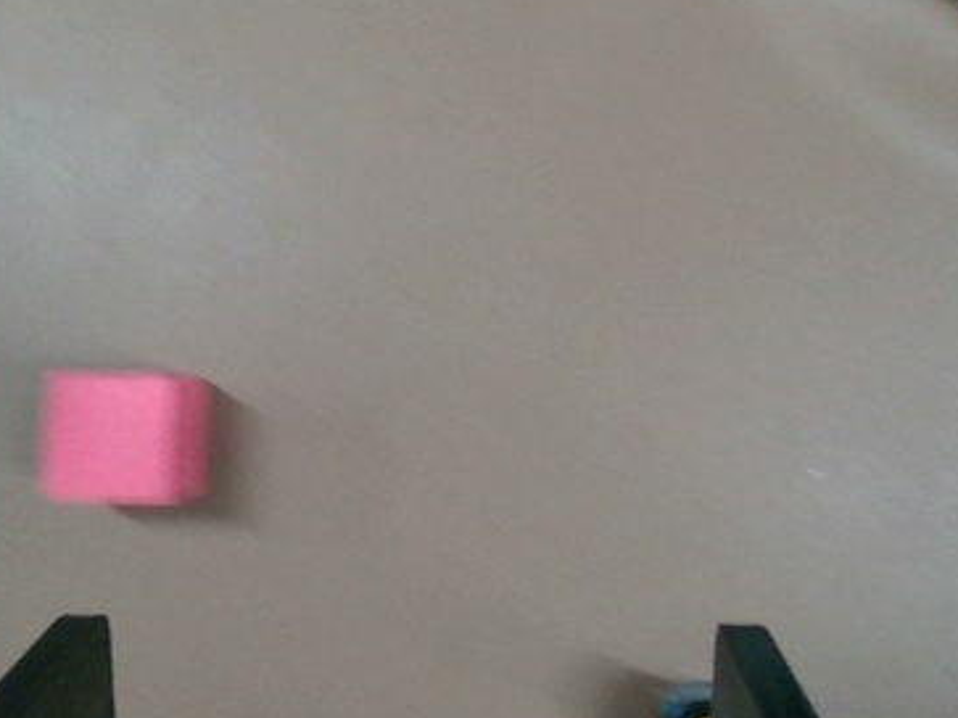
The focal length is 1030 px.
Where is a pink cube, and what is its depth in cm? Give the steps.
Position in the image: (127, 434)
Edge pixels: (41, 433), (208, 441)
Span in the image = √((208 − 41)² + (441 − 433)²) = 167 px
True span ≈ 7.7 cm
Distance = focal length × true span / span in the image = 1030 × 7.7 / 167 = 47.5 cm
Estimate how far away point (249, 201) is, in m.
0.543
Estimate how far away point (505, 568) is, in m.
0.523
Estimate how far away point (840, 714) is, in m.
0.514
